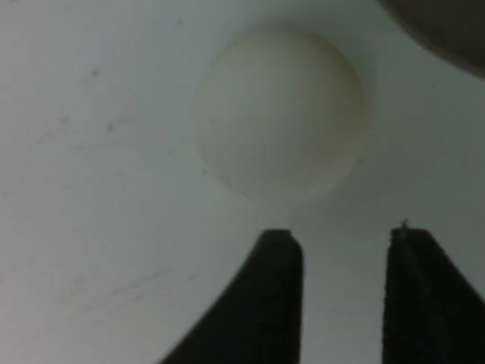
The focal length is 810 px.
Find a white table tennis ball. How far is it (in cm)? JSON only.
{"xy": [281, 110], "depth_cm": 20.6}
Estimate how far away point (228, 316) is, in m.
0.090
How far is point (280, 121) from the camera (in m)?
0.206
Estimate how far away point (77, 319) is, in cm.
19.2
